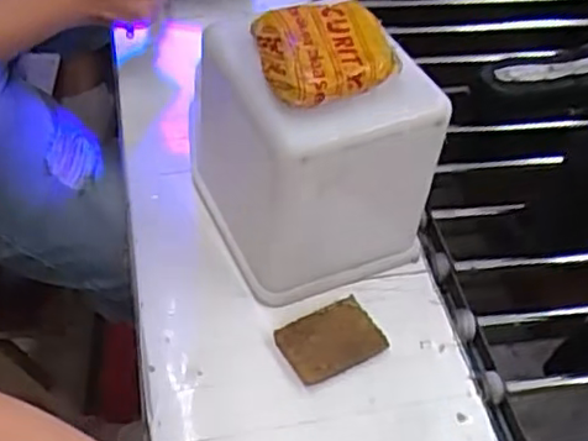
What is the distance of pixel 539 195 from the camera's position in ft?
2.378

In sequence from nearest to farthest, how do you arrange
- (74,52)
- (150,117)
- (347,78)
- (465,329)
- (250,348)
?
(347,78) → (250,348) → (465,329) → (150,117) → (74,52)

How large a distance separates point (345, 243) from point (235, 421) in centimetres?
15.3

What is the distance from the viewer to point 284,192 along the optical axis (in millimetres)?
509

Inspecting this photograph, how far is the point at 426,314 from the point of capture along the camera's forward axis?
23.17 inches

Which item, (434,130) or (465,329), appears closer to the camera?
(434,130)

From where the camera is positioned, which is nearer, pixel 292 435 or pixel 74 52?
pixel 292 435

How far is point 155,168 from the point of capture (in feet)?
2.240

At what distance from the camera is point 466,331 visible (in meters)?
0.626

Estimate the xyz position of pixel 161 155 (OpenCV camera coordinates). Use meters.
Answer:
(-0.123, -0.061, 0.694)

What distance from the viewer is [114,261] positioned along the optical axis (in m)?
0.761

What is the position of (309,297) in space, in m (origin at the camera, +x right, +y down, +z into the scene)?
(0.012, 0.059, 0.589)

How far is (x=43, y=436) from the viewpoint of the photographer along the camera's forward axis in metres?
0.369

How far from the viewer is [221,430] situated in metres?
0.513

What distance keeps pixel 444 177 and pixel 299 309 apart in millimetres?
248

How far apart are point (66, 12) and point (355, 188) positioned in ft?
1.121

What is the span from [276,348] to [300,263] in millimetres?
65

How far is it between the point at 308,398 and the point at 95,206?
335 millimetres

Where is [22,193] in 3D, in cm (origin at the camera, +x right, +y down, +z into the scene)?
(-28.0, -2.8, 76.5)

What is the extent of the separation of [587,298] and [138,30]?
1.577 ft

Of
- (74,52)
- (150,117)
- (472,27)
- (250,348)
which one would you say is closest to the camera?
(250,348)

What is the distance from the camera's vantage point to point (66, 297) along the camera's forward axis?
43.36 inches

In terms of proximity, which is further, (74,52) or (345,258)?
(74,52)
